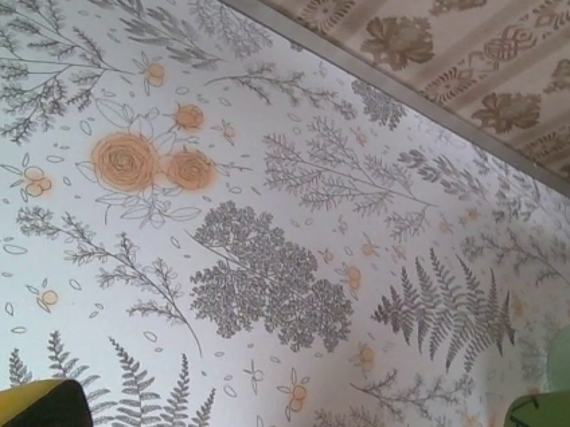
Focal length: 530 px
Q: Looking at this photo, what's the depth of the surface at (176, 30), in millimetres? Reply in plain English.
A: The distance between the lens and the surface at (176, 30) is 385 millimeters.
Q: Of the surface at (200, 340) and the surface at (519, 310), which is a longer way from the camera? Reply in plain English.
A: Of the surface at (200, 340) and the surface at (519, 310), the camera is farther from the surface at (519, 310).
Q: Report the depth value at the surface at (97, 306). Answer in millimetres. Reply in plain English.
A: The camera is separated from the surface at (97, 306) by 310 millimeters.
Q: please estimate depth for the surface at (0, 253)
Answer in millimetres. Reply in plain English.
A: In camera coordinates, the surface at (0, 253) has a depth of 296 millimeters.
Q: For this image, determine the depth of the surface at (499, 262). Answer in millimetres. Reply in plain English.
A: Relative to the camera, the surface at (499, 262) sits at a depth of 473 millimeters.
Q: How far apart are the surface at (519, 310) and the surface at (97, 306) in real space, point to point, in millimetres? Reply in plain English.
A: The vector from the surface at (519, 310) to the surface at (97, 306) has a length of 362 millimeters.
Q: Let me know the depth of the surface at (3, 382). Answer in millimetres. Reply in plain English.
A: From the lens, the surface at (3, 382) is about 280 millimeters away.
